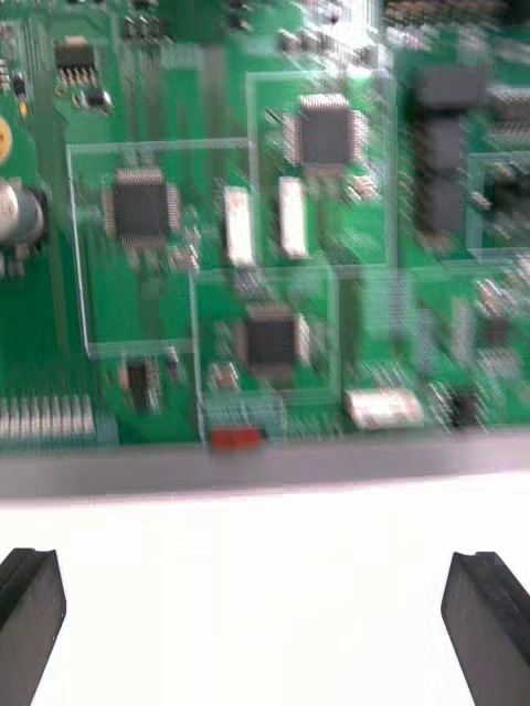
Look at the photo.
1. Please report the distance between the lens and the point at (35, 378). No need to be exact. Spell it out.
eight centimetres
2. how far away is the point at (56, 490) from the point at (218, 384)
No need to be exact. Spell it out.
four centimetres
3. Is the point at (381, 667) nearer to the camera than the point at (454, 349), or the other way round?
the point at (454, 349)
